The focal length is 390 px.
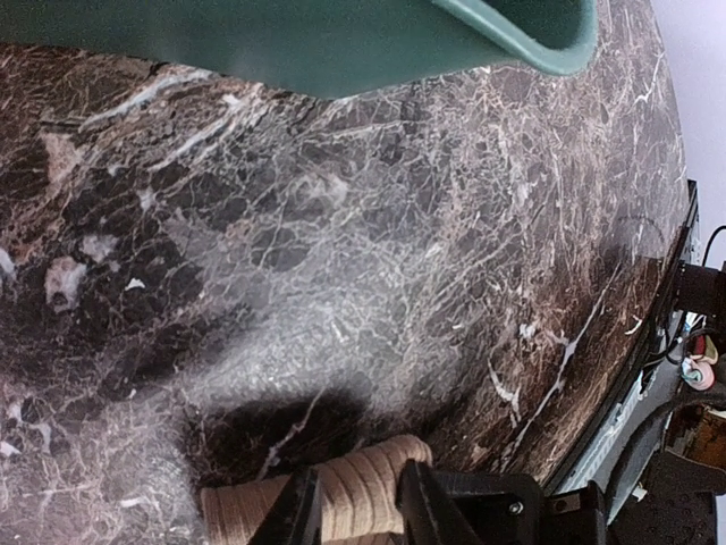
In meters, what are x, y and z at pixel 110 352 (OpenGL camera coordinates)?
(-0.074, -0.024, -0.102)

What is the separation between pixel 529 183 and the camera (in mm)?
191

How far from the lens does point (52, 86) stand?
80 millimetres

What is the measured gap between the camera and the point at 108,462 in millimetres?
104

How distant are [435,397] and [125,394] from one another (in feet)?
0.443

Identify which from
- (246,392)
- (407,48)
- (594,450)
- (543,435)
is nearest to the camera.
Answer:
(407,48)

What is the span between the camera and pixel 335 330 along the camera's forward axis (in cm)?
14.3

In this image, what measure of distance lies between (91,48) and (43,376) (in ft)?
0.319

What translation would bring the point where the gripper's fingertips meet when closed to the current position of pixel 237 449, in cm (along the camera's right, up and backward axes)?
(-4.5, -1.0, -3.7)

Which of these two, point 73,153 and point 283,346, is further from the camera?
point 283,346

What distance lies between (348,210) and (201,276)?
5.6 cm

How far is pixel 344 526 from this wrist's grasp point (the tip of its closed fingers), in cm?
3.0

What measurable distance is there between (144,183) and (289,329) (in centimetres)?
6.8

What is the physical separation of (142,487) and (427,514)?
0.345ft

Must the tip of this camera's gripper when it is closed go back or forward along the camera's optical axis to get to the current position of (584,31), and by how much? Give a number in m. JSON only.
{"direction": "back", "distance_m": 0.030}

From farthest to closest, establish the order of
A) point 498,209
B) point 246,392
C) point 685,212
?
point 685,212 > point 498,209 > point 246,392

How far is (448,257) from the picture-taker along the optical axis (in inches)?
6.56

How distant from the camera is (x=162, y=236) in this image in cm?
10.6

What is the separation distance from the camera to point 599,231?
0.809ft

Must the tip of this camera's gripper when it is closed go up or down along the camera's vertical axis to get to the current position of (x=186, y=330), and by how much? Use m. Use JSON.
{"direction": "up", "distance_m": 0.036}

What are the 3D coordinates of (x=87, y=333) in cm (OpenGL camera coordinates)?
(-8.0, -1.8, -9.8)

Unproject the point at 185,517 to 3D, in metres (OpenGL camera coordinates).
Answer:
(-0.065, -0.094, -0.122)

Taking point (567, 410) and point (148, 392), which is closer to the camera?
point (148, 392)

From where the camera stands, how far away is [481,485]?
0.446ft

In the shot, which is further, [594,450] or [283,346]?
[594,450]

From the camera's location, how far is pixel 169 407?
11.4cm

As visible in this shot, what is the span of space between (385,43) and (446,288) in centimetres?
11.9
